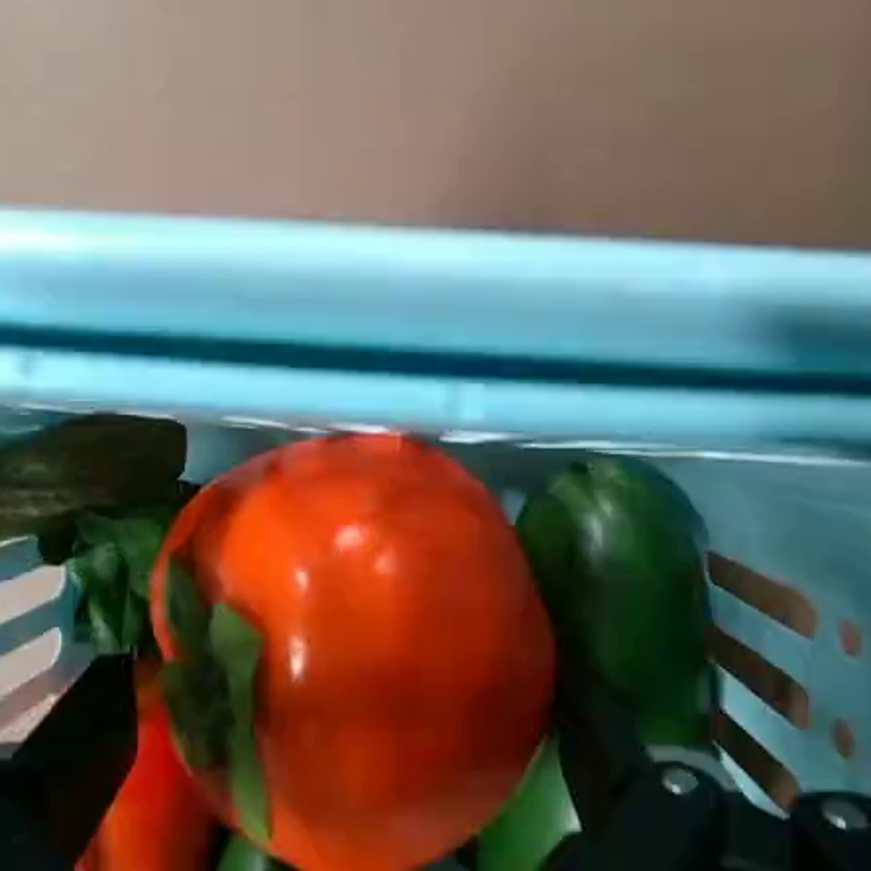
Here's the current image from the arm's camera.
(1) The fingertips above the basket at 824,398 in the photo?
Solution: No.
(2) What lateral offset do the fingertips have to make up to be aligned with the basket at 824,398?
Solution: Right 0.043 m.
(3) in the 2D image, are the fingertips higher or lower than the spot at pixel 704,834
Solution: Higher.
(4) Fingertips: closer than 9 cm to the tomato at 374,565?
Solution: Yes.
